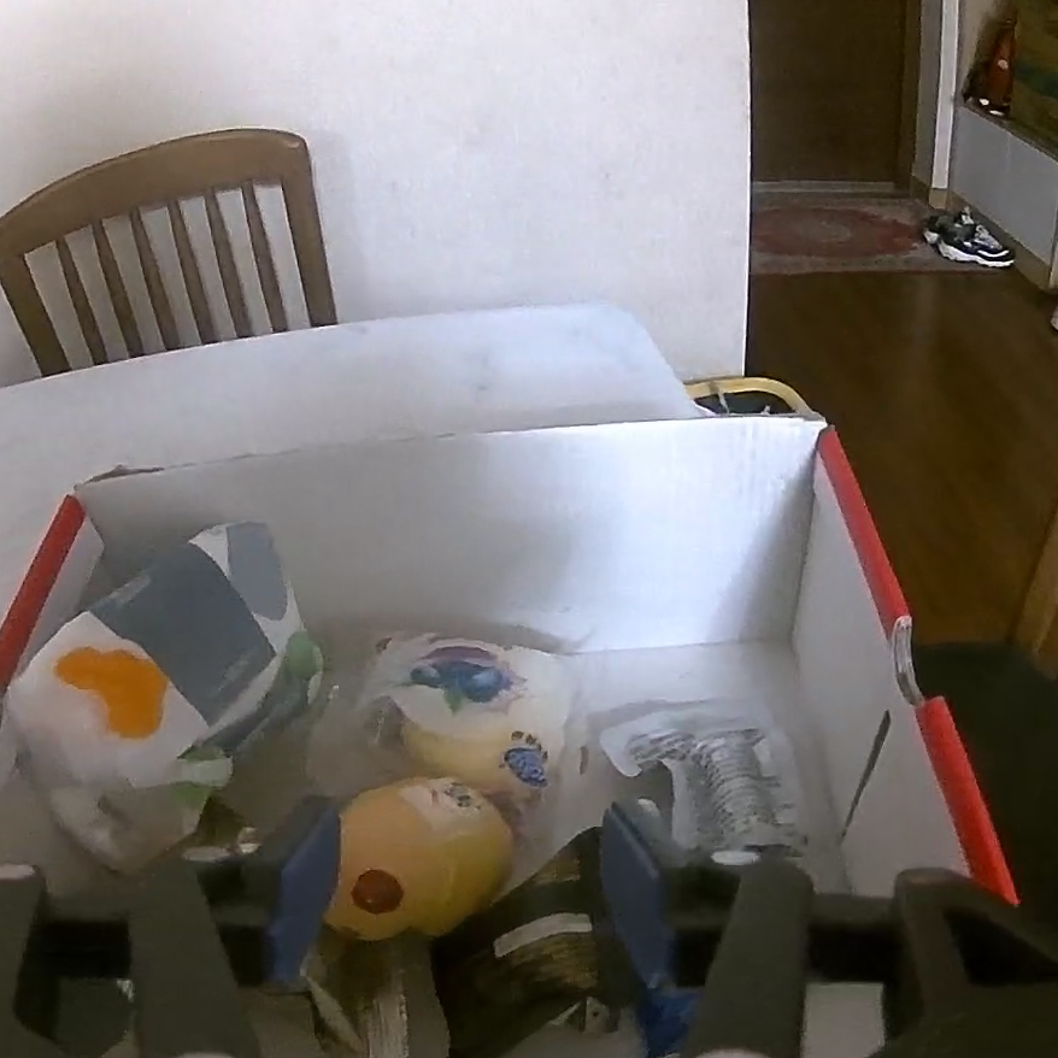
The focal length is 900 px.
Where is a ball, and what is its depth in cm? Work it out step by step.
Location: (416, 859)
Edge pixels: (413, 937), (432, 779)
Span in the image = sqrt((432 - 413)^2 + (937 - 779)^2) = 159 px
Physical span: about 4.5 cm
Depth = focal length * physical span / span in the image = 900 * 4.5 / 159 = 25.5 cm
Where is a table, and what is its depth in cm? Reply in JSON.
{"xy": [333, 378], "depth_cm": 55.3}
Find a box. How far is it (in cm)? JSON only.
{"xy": [446, 498], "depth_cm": 30.9}
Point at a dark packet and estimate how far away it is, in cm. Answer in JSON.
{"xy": [542, 944], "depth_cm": 23.2}
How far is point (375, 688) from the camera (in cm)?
30.4
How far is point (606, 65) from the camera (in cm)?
101.8
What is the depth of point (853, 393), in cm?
180.2
